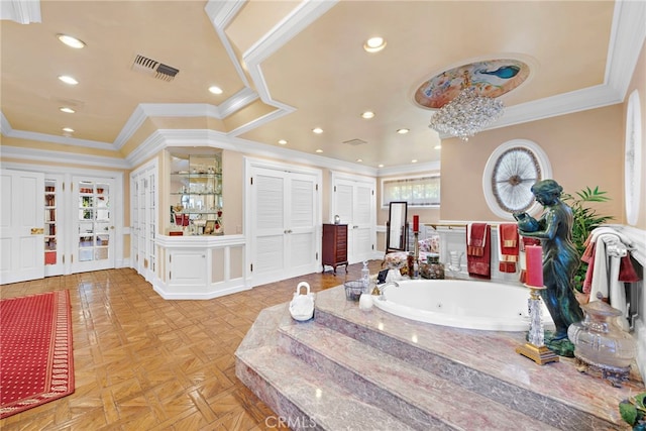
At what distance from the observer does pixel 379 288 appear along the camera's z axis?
2381 millimetres

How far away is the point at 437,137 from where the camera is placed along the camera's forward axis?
4.02 meters

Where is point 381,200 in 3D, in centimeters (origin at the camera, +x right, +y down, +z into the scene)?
(154, -40, 700)

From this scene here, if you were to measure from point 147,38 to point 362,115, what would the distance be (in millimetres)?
2097

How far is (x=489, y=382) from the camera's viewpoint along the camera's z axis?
4.39 feet

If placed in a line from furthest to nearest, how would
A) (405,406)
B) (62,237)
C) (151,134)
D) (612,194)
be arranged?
1. (62,237)
2. (151,134)
3. (612,194)
4. (405,406)

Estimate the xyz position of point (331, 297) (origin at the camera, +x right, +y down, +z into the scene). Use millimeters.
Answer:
(82, 781, 2527)

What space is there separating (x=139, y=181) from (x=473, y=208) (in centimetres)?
576

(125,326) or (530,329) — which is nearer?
(530,329)

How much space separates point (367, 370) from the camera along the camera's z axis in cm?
157

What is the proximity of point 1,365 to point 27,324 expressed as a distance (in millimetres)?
1032

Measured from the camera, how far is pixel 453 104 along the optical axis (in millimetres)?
2209

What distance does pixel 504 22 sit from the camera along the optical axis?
150cm

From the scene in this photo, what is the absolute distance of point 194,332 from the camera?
9.11 feet

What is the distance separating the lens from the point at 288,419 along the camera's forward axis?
1.54 m

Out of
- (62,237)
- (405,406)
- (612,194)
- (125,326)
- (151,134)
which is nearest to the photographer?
(405,406)

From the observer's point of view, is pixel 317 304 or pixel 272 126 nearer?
pixel 317 304

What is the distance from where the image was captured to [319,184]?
18.2 feet

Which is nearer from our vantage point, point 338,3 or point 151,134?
point 338,3

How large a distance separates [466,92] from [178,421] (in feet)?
10.4

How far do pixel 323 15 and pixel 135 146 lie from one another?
187 inches

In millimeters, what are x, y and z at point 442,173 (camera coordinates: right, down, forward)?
(1527, -541, 3381)

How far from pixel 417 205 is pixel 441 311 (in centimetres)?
404
